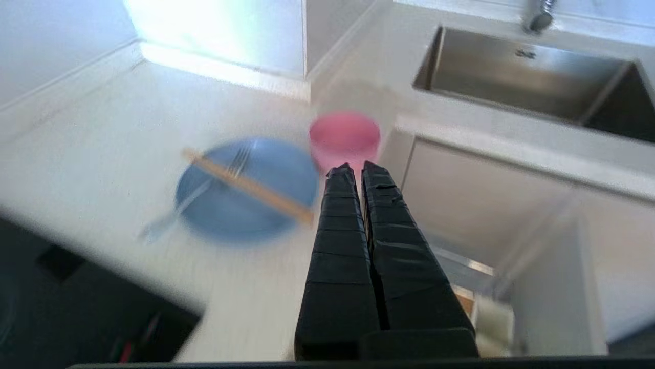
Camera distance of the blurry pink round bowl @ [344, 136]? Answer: 567 mm
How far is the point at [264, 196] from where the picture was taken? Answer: 455 mm
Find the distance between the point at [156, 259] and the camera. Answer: 420 mm
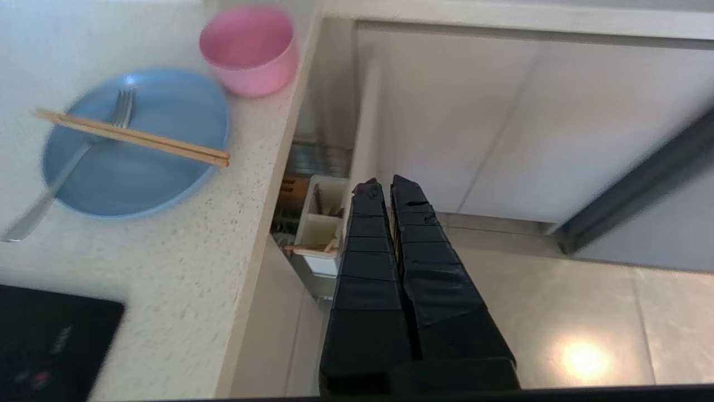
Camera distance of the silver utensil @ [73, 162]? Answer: 394 mm
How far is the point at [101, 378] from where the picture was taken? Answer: 312 mm
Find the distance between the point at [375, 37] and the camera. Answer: 611 mm
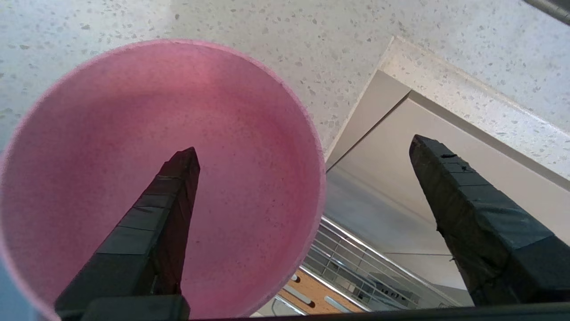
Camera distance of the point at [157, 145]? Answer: 169 mm
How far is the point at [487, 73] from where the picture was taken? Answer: 237 mm
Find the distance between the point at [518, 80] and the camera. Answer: 239 mm
